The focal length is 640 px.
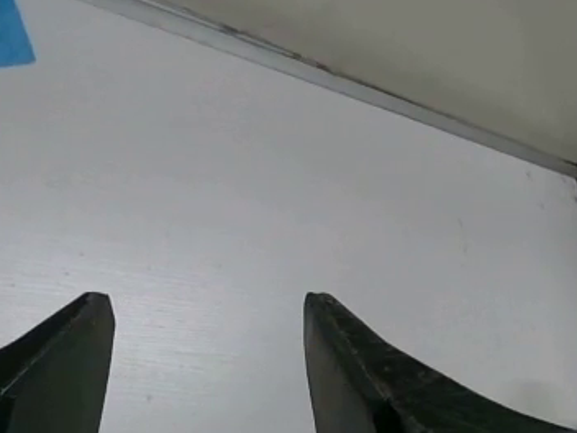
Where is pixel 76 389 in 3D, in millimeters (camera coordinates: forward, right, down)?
(114, -39, 32)

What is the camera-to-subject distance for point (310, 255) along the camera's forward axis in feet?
1.97

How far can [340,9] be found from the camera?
0.64 m

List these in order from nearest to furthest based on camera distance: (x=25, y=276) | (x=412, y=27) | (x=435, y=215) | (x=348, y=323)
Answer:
1. (x=348, y=323)
2. (x=25, y=276)
3. (x=412, y=27)
4. (x=435, y=215)

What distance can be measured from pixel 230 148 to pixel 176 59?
95 mm

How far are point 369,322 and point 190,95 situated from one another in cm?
26.9

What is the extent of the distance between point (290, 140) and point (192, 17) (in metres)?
0.15

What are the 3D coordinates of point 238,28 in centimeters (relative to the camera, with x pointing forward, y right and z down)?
(64.7, -5.1, -18.8)

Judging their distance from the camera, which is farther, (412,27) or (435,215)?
(435,215)

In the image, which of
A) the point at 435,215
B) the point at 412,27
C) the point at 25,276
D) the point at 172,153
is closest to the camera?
the point at 25,276

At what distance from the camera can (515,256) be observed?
2.608ft

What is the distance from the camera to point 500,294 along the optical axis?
29.67 inches

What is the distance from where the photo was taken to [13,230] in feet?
1.45

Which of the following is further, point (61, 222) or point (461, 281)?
point (461, 281)

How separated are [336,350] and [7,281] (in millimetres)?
381

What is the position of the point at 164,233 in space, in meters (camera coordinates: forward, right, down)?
(0.515, -0.101, 0.014)

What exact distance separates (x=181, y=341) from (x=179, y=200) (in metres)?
0.12

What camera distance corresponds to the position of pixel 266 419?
0.52 meters

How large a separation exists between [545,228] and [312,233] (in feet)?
1.29

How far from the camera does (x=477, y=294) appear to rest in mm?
729

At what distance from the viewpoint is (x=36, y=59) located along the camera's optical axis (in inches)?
19.64

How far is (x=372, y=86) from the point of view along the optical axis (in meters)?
0.75

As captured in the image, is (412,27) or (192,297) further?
(412,27)
